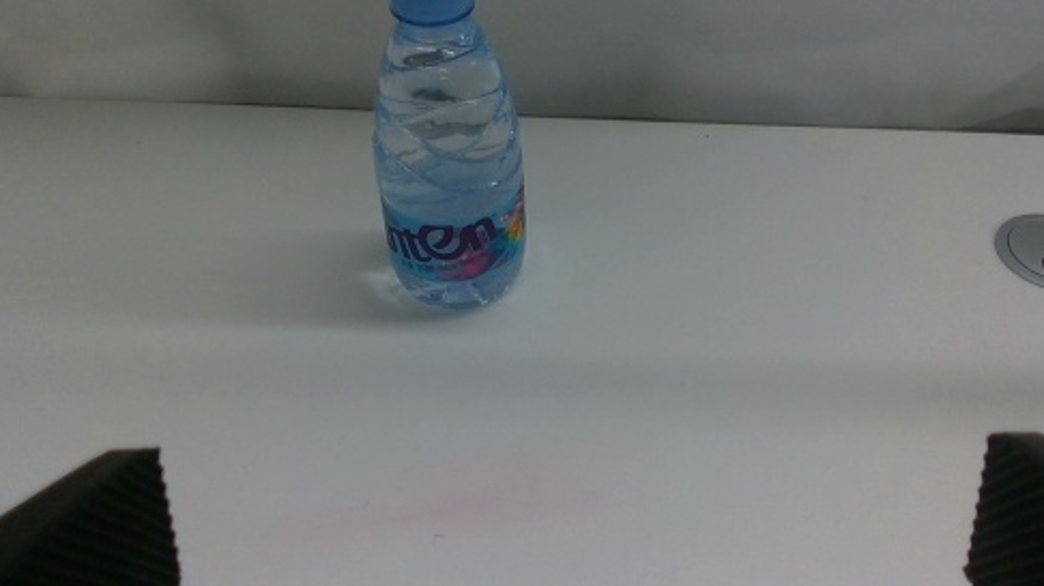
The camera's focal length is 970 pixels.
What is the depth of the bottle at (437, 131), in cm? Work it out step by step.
True size ~ 6.0 cm
Edge pixels: (375, 135), (517, 126)
Size in pixels = sqrt((517 - 375)**2 + (135 - 126)**2) = 142 px
Distance = focal length * true size / size in pixels = 970 * 6.0 / 142 = 41.0 cm
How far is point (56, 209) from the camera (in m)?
0.525
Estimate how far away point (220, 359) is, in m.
0.445
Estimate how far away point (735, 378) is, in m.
0.429
